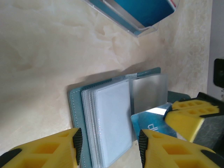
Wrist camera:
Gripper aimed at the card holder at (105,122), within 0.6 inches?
No.

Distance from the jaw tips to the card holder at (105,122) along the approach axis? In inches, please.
1.9 inches.

